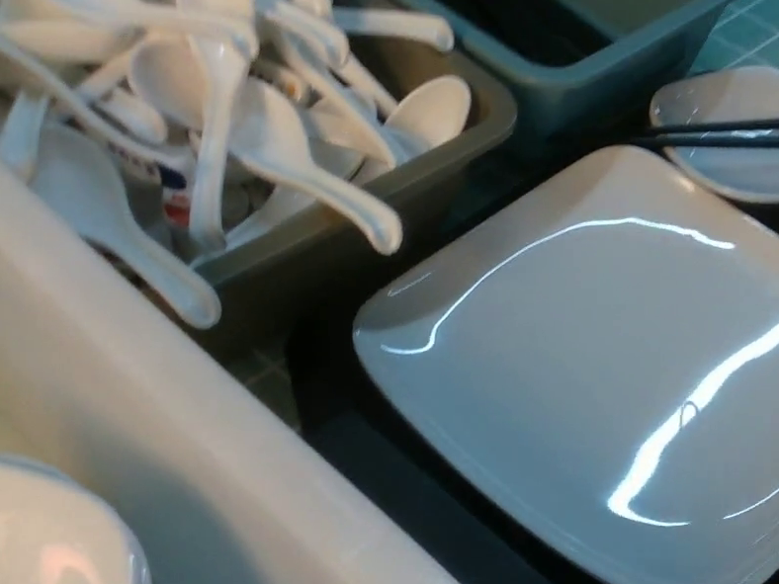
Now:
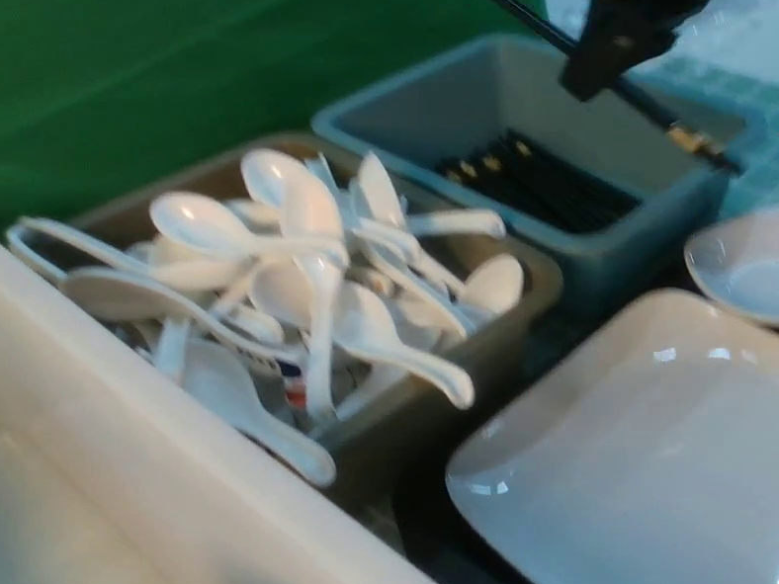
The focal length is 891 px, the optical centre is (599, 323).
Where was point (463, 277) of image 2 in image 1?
[396, 94]
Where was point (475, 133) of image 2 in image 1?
out of view
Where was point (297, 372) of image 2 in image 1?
[180, 182]
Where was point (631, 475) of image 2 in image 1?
[565, 349]
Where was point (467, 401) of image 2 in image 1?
[391, 245]
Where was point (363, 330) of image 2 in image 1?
[267, 141]
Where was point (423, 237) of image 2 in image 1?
[353, 36]
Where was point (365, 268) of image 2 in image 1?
[276, 64]
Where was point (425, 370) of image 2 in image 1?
[341, 201]
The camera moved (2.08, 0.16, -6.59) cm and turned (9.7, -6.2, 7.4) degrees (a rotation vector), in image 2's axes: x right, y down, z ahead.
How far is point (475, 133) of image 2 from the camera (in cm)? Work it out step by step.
In image 1: out of view, so can't triangulate
Depth by eye ≈ 81.7 cm
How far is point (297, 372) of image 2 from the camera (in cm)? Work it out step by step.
In image 1: (180, 182)
Lens distortion: small
Corrected for the turn = (180, 182) rotated by (-9.7, 6.2, -7.4) degrees = (291, 383)
Shift in y = 383 − 372 = 11 px
Pixels from centre = 383 − 323 = 60 px
Depth = (focal length × move down − pixels from centre × move ahead) / shift = (891 × 0.16 − 60 × (-6.59)) / 11 = (142.56 − (-395.4)) / 11 = 537.96 / 11 = 48.9 cm
